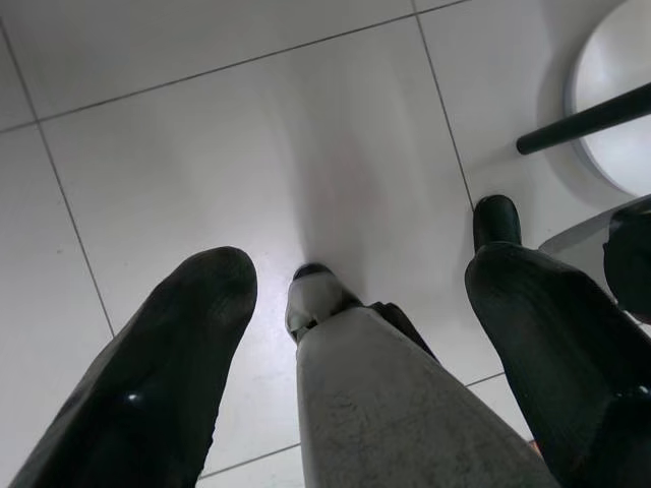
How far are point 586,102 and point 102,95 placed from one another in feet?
2.350

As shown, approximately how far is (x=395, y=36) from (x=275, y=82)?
0.635ft

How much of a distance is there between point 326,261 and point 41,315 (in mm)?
432

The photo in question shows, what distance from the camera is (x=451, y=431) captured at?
0.369 ft

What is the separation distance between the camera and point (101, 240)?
0.610m

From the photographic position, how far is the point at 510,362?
0.275 ft

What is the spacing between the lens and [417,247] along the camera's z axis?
631 millimetres

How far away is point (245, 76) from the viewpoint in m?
0.616

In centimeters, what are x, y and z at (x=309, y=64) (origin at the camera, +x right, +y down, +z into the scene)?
(-2.9, -26.5, 62.0)

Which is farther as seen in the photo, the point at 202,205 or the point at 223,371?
the point at 202,205

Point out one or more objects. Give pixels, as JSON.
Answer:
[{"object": "tiled floor", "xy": [203, 132]}]

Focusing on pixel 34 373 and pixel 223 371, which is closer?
pixel 223 371

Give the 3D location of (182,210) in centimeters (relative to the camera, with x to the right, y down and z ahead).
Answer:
(-21.8, -4.5, 61.6)

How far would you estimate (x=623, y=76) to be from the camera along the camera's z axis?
596 millimetres

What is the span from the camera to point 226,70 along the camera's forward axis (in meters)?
0.614

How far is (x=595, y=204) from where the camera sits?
2.106 ft

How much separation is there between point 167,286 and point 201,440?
0.029 meters
